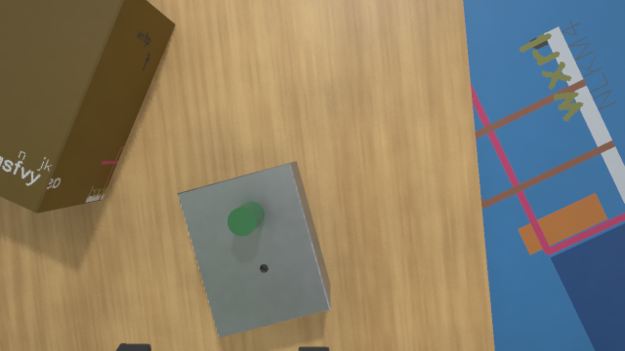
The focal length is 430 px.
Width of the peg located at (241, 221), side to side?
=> Around 12 millimeters.
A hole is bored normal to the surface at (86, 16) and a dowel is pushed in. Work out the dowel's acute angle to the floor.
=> Around 90 degrees.
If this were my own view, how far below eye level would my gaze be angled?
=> Around 86 degrees.
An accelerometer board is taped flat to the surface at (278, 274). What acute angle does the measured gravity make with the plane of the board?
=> Around 90 degrees.
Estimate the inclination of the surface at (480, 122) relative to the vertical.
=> Around 90 degrees.
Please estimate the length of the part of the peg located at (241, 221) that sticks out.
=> Around 21 millimeters.
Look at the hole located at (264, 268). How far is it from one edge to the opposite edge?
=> Around 4 millimeters.
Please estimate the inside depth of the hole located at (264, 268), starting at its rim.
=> Around 7 millimeters.
